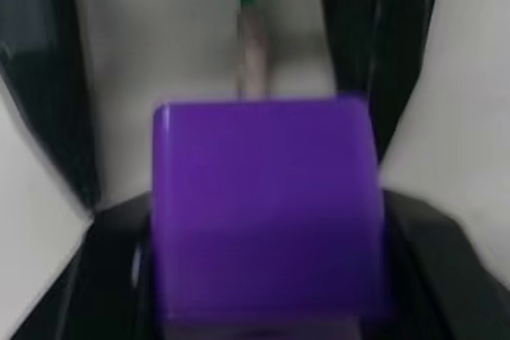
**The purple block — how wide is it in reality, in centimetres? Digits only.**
2.7

